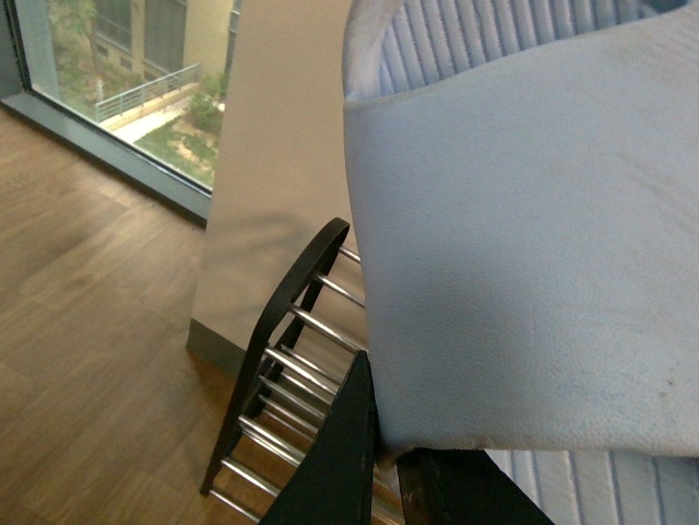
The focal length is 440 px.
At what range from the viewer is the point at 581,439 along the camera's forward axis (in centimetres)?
6.0

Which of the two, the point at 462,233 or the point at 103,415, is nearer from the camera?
the point at 462,233

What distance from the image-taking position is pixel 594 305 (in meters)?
0.066

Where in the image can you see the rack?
(288, 317)

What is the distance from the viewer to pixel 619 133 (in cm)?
7.9

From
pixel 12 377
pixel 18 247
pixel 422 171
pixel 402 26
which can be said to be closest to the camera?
pixel 422 171

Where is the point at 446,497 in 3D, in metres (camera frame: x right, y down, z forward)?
(0.013, 0.032, 0.060)

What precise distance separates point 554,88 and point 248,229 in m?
0.535

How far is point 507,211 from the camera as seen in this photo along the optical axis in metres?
0.074

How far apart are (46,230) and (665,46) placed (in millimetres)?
1177

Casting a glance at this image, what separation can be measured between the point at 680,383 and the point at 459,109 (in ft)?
0.207

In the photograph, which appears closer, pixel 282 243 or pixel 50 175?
pixel 282 243

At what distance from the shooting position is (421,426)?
6.8cm

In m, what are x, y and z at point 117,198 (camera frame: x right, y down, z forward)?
(-0.608, -0.181, 1.130)

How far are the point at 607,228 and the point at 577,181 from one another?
10 mm

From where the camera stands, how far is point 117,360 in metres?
0.813

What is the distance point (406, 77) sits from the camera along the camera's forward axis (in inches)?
4.42

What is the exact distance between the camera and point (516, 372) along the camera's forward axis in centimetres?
6.5
